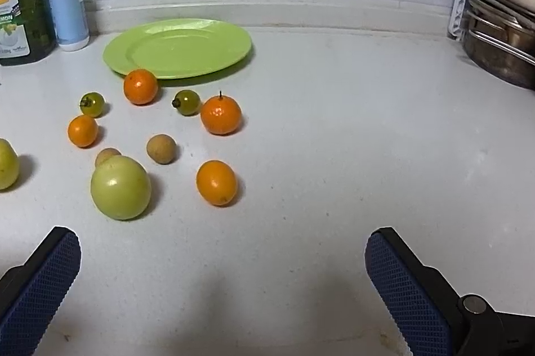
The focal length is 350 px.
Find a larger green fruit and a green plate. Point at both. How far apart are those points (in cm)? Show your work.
Larger green fruit: pixel (119, 184), depth ≈ 24.8 cm
Green plate: pixel (178, 47), depth ≈ 53.0 cm
Offset across the image ≈ 16.6 cm
Depth offset = 53.0 - 24.8 = 28.2 cm
Total distance = √(offset across the image² + depth offset²) = √(16.6² + 28.2²) = 32.7 cm
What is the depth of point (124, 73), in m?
0.43
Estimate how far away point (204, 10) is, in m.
0.60
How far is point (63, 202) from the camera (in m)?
0.28
